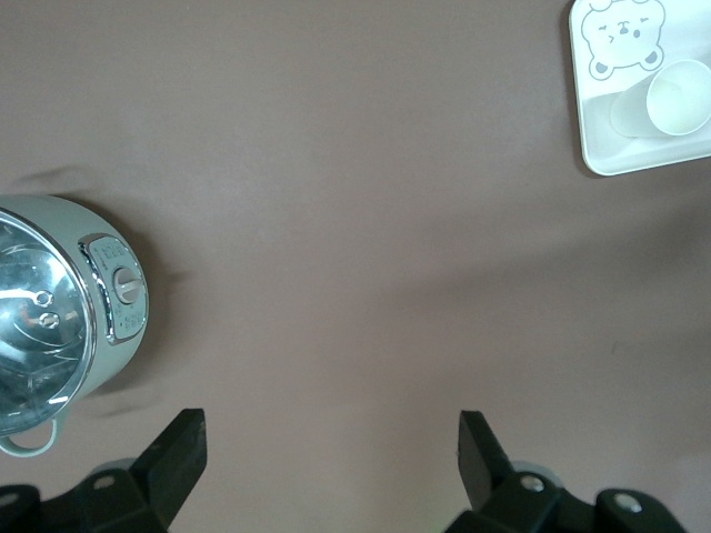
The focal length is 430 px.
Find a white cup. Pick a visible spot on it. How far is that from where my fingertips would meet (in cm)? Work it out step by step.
Where the fingertips would meet: pixel (331, 434), depth ≈ 16.4 cm
White cup: pixel (668, 104), depth ≈ 45.9 cm
Forward = object depth - fingertip depth = 45.9 - 16.4 = 29.5 cm
Right of the fingertips ≈ 34.3 cm
Down from the fingertips ≈ -24.1 cm
Distance = √(forward² + right² + down²) = √(29.5² + 34.3² + (-24.1)²) = 51.3 cm
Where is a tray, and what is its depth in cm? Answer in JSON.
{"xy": [623, 39], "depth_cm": 52.1}
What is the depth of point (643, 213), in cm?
55.8
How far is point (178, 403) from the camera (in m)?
0.581
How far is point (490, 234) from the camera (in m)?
0.557
